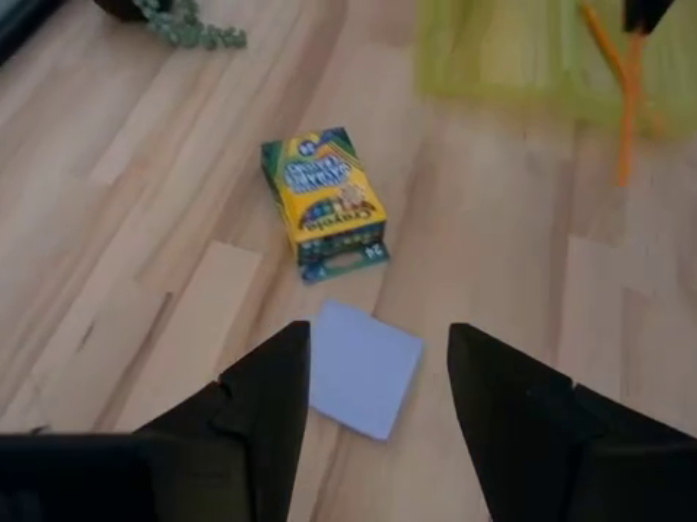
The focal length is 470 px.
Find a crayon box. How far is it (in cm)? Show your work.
Position in the image: (322, 197)
Opposite edges: (304, 134), (352, 268)
Size in the image = sqrt((352 - 304)^2 + (268 - 134)^2) = 142 px
Physical size: about 11.9 cm
Distance = focal length * physical size / size in the image = 470 * 11.9 / 142 = 39.4 cm
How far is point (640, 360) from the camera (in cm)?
35.3
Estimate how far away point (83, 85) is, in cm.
42.8
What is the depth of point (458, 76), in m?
0.475
